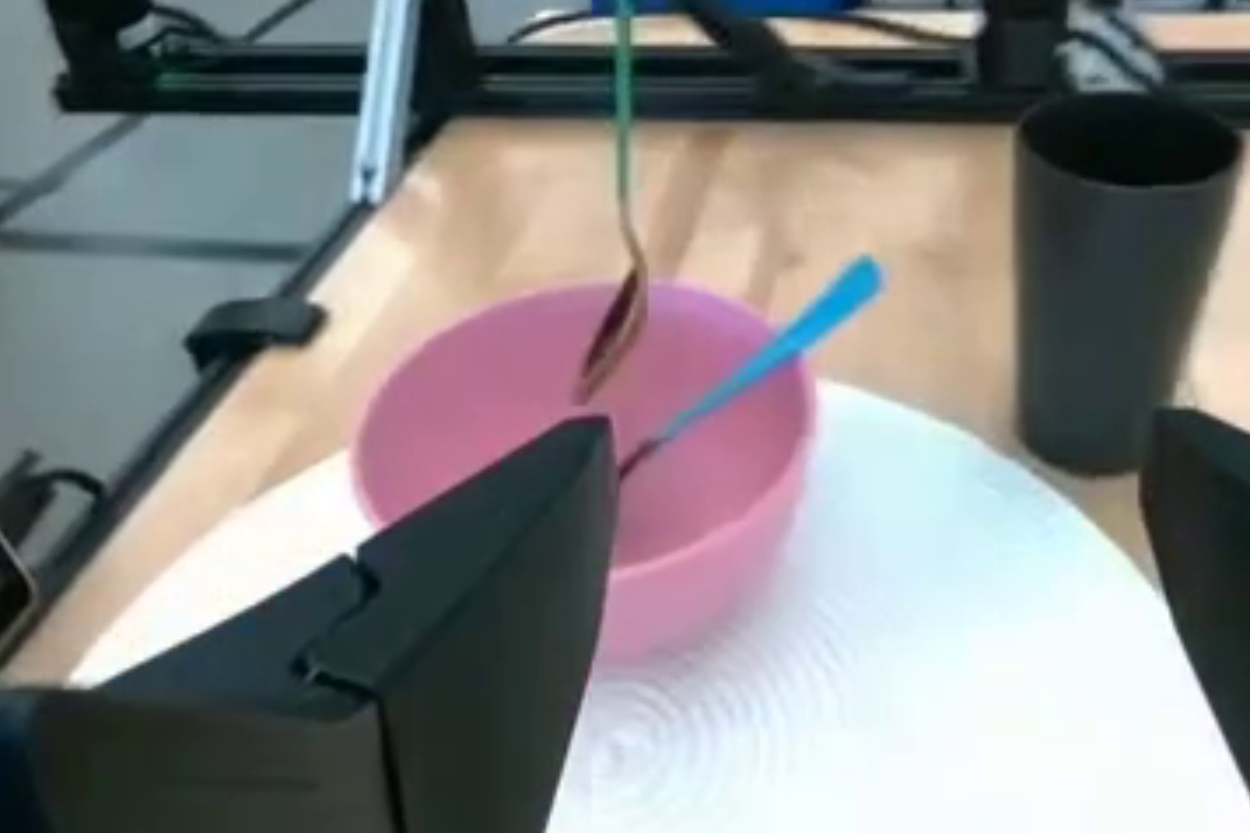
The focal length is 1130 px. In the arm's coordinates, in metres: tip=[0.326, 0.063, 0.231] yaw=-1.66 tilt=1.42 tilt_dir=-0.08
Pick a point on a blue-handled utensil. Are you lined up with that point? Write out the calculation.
Blue-handled utensil: pixel (779, 358)
Going straight down, the gripper lands: below the picture
Gap right in the picture ≈ -0.016 m
Gap up in the picture ≈ 0.225 m
Picture right, in the arm's axes = (cos(yaw), sin(yaw)) = (cos(-1.66), sin(-1.66)) = (-0.089, -0.996)
Picture up, in the arm's axes = (-sin(yaw), cos(yaw)) = (0.996, -0.089)
Move = gap right × picture right + gap up × picture up = -0.016 × (-0.089, -0.996) + 0.225 × (0.996, -0.089) = (0.226, -0.004) m
New position = tip + move = (0.326, 0.063) + (0.226, -0.004) = (0.552, 0.059) m
Length of the move = √(0.226² + (-0.004)²) = 0.226 m
Lined up (within 0.02 m)? 0.226 ≥ 0.02, so no
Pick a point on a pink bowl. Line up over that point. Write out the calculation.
Pink bowl: pixel (474, 393)
Going straight down, the gripper lands: below the picture
Gap right in the picture ≈ -0.126 m
Gap up in the picture ≈ 0.243 m
Picture right, in the arm's axes = (cos(yaw), sin(yaw)) = (cos(-1.66), sin(-1.66)) = (-0.089, -0.996)
Picture up, in the arm's axes = (-sin(yaw), cos(yaw)) = (0.996, -0.089)
Move = gap right × picture right + gap up × picture up = -0.126 × (-0.089, -0.996) + 0.243 × (0.996, -0.089) = (0.253, 0.104) m
New position = tip + move = (0.326, 0.063) + (0.253, 0.104) = (0.579, 0.167) m
Length of the move = √(0.253² + 0.104²) = 0.274 m
Lined up before moving (within 0.02 m)? 0.274 ≥ 0.02, so no
